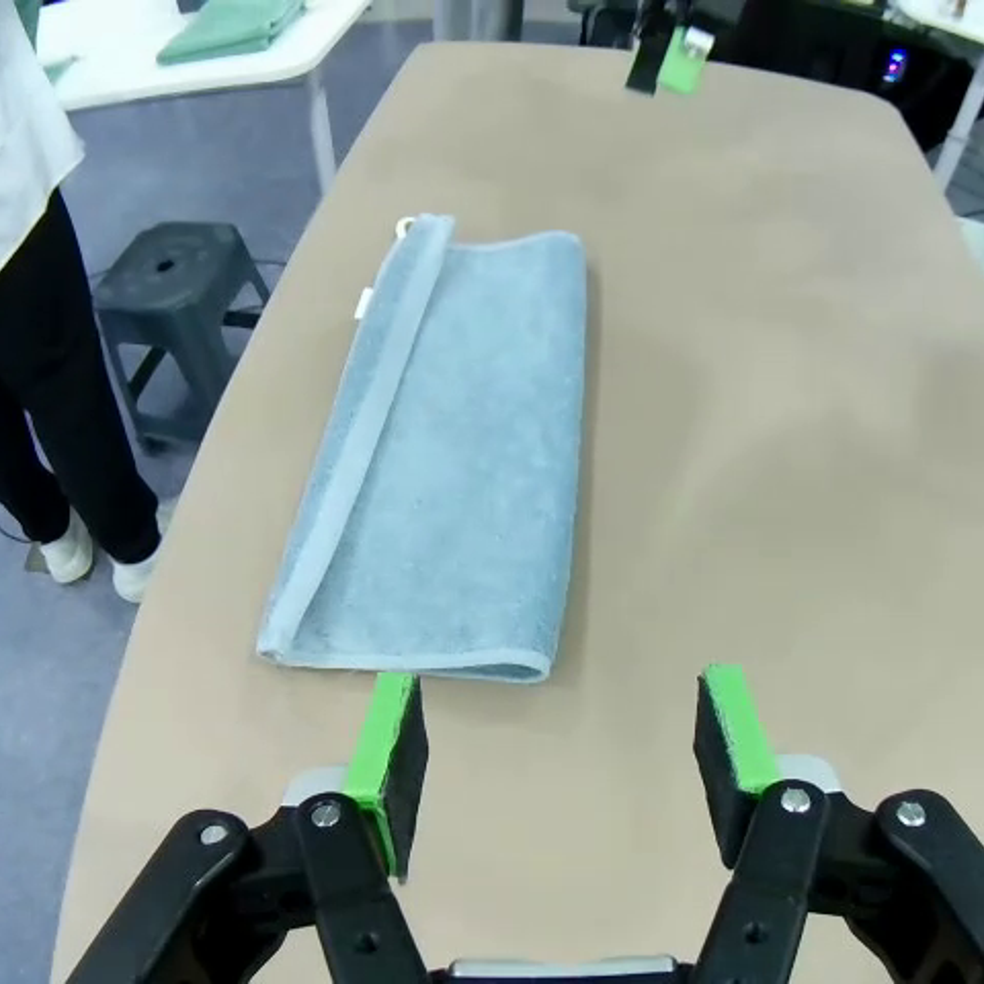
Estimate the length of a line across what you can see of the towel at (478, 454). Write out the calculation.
Real span ≈ 15.7 cm
Edge pixels: (325, 436), (577, 467)
Span in pixels = sqrt((577 - 325)^2 + (467 - 436)^2) = 254 px
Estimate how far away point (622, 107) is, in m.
0.70
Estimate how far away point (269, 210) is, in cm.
199.3
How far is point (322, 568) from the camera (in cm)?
39.1
